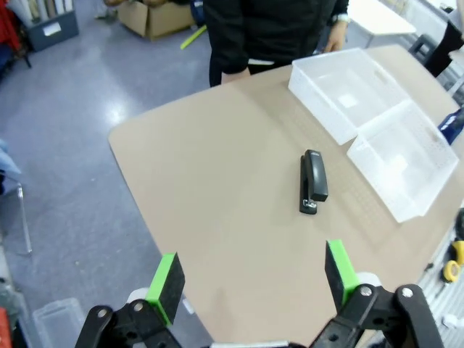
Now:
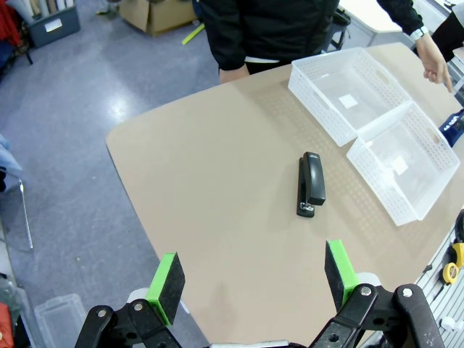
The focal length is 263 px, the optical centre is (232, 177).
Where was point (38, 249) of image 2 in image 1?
[37, 252]
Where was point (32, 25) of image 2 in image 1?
[31, 28]
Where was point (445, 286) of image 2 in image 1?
[447, 284]
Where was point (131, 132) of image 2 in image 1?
[133, 131]
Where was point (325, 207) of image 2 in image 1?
[328, 204]
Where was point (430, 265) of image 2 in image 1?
[431, 263]
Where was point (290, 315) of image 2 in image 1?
[295, 312]
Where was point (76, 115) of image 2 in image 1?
[75, 119]
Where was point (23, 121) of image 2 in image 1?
[22, 124]
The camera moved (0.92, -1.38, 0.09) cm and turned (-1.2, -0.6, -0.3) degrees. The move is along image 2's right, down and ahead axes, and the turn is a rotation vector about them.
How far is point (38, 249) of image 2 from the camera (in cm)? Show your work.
Same point in image 1: (37, 252)
Lens distortion: too large to triangulate
Depth by eye ≈ 112.2 cm
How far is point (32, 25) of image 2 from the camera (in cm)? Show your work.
Same point in image 1: (31, 28)
Lens distortion: too large to triangulate
Depth by eye ≈ 158.6 cm
